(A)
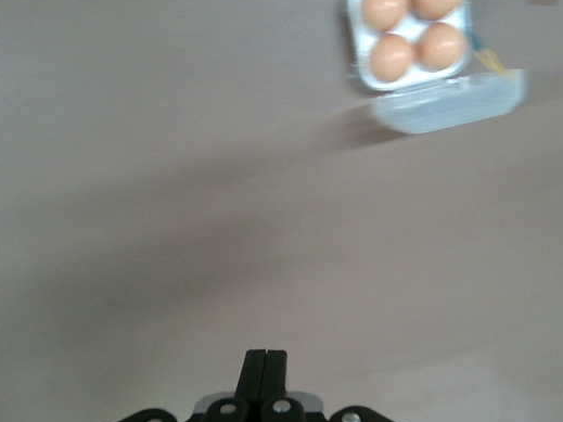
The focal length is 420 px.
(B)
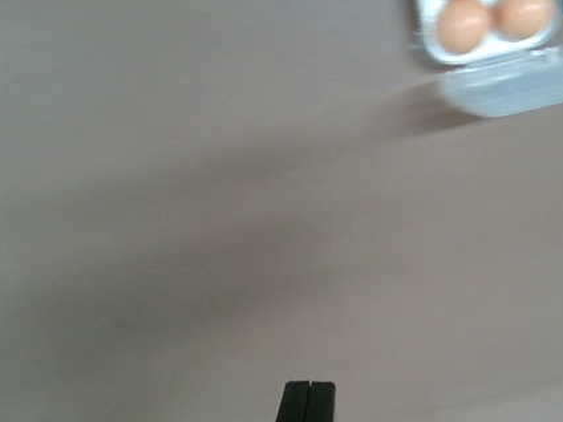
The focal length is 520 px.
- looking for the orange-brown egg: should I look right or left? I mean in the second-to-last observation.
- right
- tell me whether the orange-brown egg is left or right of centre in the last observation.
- right
